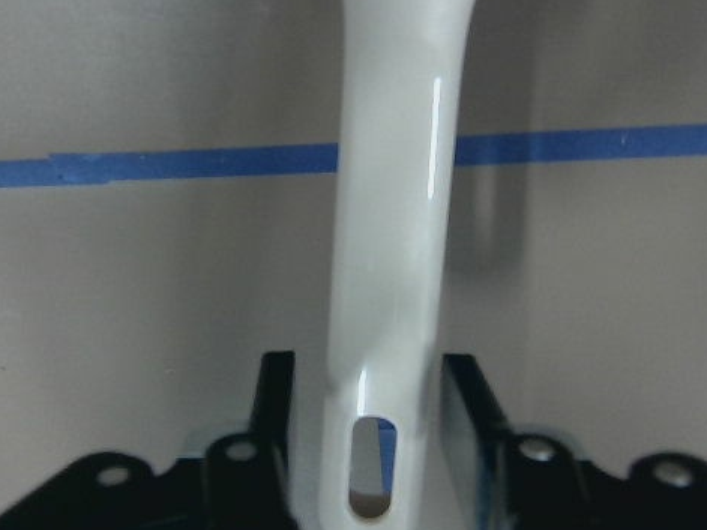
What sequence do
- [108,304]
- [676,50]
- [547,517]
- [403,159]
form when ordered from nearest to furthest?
[547,517] → [403,159] → [676,50] → [108,304]

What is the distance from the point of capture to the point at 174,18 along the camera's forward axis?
191mm

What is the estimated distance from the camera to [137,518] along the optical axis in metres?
0.102

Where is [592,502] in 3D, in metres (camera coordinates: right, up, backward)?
(0.032, -0.032, -0.099)

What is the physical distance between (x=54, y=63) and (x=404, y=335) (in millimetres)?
131

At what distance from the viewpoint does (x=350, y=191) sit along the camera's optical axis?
0.487 ft

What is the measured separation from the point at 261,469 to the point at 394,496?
0.257 ft

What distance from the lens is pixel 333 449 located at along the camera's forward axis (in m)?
0.171

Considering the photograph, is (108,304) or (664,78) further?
(108,304)

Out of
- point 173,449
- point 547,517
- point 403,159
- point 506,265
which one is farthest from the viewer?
point 173,449

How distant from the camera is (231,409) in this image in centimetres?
28.3

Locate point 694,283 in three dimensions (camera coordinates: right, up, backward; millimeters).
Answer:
(111, -6, -234)

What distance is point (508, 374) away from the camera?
263 mm

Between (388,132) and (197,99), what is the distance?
8.6 cm

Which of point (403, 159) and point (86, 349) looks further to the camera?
point (86, 349)

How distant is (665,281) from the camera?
0.234m

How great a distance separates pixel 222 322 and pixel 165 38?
4.17 inches

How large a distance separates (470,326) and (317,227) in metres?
0.066

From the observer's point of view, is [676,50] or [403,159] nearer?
[403,159]

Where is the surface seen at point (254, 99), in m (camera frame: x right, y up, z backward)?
(-0.029, 0.049, -0.204)

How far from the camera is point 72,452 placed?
30.7 cm

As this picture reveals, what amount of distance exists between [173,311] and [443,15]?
0.538 feet

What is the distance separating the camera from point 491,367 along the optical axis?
0.261 metres
